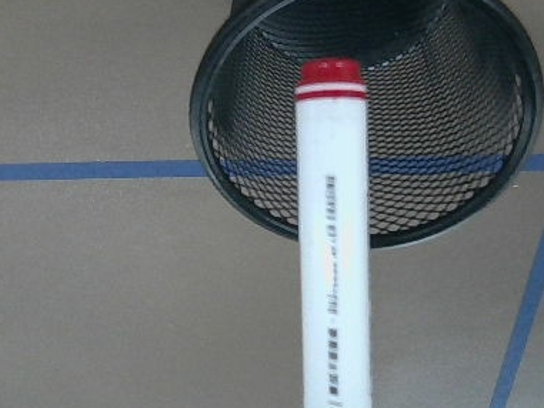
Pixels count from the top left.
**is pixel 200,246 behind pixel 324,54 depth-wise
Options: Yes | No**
Yes

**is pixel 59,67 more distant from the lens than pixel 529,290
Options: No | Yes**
No

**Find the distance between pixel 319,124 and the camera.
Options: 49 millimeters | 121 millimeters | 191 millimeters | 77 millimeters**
121 millimeters

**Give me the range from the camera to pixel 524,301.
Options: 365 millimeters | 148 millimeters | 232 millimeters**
365 millimeters

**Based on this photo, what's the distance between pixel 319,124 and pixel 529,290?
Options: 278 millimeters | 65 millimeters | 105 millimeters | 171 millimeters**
278 millimeters

